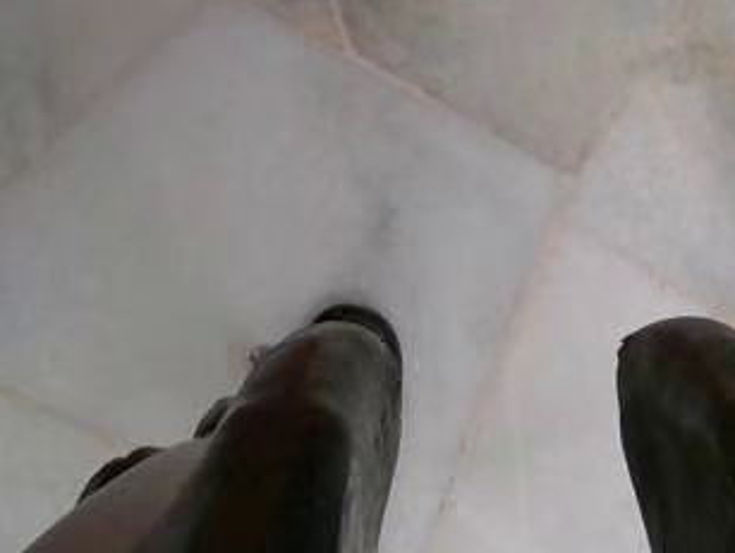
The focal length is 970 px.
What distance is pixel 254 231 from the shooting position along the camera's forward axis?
64.4 cm

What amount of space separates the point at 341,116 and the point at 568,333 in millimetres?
213

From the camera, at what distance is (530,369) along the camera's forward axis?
65.4 centimetres

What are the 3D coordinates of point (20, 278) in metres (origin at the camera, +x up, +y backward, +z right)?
(-0.002, -0.642, -0.223)

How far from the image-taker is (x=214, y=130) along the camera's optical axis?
0.64m

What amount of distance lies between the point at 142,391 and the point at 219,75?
0.699 ft

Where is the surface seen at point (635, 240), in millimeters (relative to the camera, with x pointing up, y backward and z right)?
(25, -655, 185)

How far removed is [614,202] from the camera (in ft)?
2.14

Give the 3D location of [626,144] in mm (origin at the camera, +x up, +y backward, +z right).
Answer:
(91, -652, 178)

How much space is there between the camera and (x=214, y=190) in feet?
2.11

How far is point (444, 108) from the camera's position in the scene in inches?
25.44

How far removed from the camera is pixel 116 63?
0.64 meters

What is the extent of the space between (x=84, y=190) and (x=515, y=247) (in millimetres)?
285

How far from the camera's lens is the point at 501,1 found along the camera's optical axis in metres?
0.65

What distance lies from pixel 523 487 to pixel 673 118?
0.908 ft

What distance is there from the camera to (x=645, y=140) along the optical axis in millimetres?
653

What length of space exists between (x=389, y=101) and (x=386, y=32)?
46mm

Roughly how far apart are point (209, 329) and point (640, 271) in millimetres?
296
